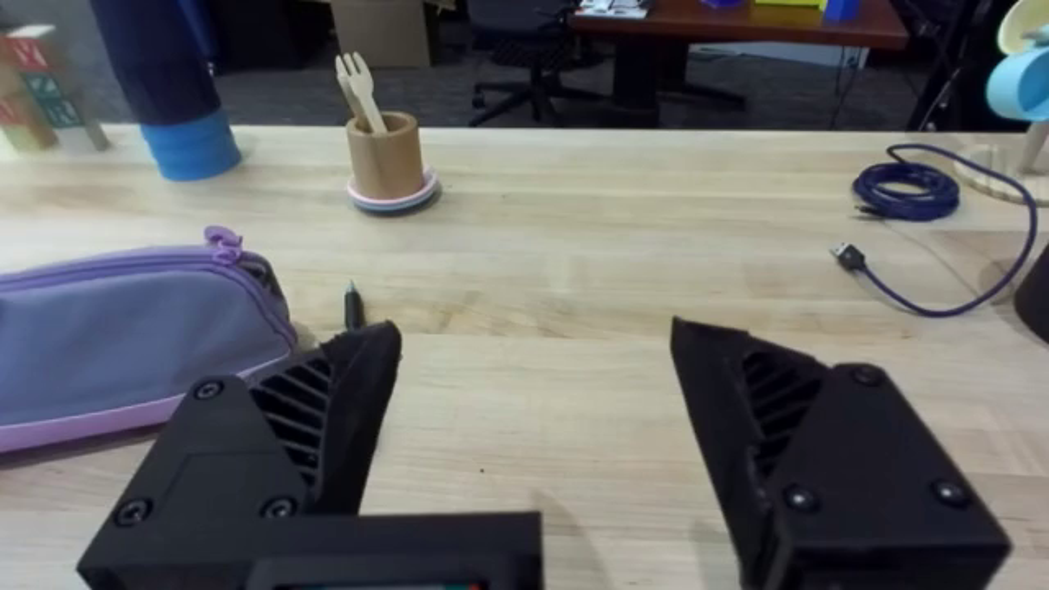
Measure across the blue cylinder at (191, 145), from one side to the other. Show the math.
Physical span ≈ 5.3 cm
Edges: (187, 123), (197, 179)
Apparent span = √((197 - 187)² + (179 - 123)²) = 57 px
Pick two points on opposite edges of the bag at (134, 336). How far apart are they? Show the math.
Physical span ≈ 9.7 cm
Edges: (115, 252), (155, 423)
Apparent span = √((155 - 115)² + (423 - 252)²) = 176 px
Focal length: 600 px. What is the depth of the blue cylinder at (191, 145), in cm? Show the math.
Distance = focal length × physical span / apparent span = 600 × 5.3 / 57 = 55.8 cm
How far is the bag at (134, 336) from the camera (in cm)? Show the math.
Distance = focal length × physical span / apparent span = 600 × 9.7 / 176 = 33.1 cm
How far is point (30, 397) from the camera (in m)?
0.307
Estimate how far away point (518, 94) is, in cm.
258.7
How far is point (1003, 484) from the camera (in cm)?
31.1
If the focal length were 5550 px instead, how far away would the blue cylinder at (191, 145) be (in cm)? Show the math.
Distance = focal length × physical span / apparent span = 5550 × 5.3 / 57 = 516.1 cm
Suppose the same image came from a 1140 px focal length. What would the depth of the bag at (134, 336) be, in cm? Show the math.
Distance = focal length × physical span / apparent span = 1140 × 9.7 / 176 = 62.8 cm
